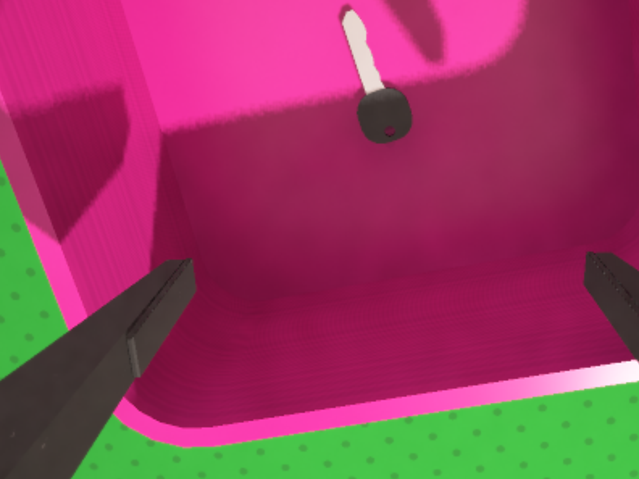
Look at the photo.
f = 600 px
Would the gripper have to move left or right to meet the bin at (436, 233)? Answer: Easy: right.
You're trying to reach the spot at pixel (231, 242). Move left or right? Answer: From what I can see, left.
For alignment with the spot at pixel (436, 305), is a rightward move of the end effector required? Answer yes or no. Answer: yes
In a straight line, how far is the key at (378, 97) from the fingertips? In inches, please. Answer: 3.0 inches away.
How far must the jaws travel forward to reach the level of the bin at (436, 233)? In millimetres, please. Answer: Something like 66 millimetres.
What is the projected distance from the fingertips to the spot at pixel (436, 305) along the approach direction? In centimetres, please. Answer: 3.6 centimetres forward.
